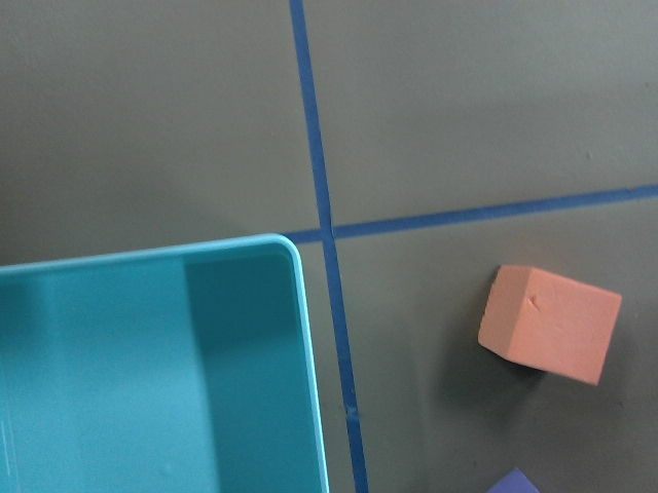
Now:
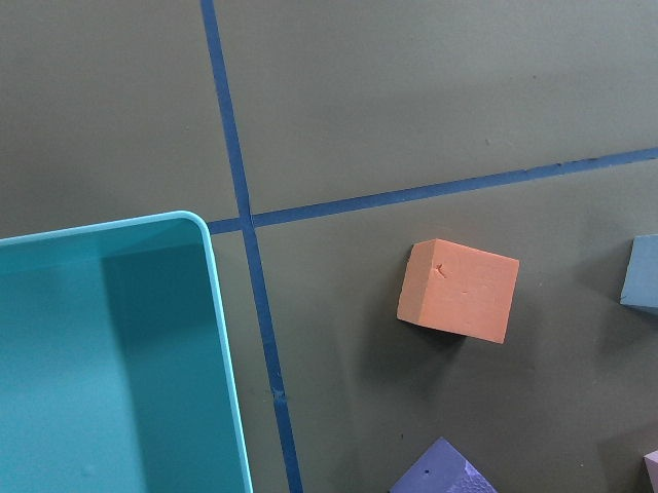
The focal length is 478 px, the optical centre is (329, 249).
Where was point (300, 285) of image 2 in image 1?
[379, 302]
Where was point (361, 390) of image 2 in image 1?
[434, 412]
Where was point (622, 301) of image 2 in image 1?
out of view
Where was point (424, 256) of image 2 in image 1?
[514, 283]
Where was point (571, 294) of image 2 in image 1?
out of view
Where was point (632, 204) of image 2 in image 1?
out of view
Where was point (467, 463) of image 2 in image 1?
out of view
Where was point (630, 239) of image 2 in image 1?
out of view
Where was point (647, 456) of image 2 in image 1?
out of view
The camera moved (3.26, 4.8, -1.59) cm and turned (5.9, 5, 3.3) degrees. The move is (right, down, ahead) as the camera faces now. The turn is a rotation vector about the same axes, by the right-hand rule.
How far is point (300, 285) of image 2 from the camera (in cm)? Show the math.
Same point in image 1: (379, 302)
Lens distortion: small
Without the rotation = (379, 302) rotated by (-5.9, -5, -3.3) degrees = (342, 350)
Parallax in y = 350 − 285 = 65 px
Pixels from centre = 350 − 249 = 101 px
Depth = (focal length × move down − pixels from centre × move ahead) / parallax = (478 × 4.8 − 101 × (-1.59)) / 65 = (2294.4 − (-160.59)) / 65 = 2454.99 / 65 = 37.8 cm
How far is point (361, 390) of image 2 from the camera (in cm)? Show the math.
Same point in image 1: (434, 412)
Lens distortion: small
Without the rotation = (434, 412) rotated by (-5.9, -5, -3.3) degrees = (405, 461)
Parallax in y = 461 − 390 = 71 px
Pixels from centre = 461 − 249 = 212 px
Depth = (focal length × move down − pixels from centre × move ahead) / parallax = (478 × 4.8 − 212 × (-1.59)) / 71 = (2294.4 − (-337.08)) / 71 = 2631.48 / 71 = 37.1 cm
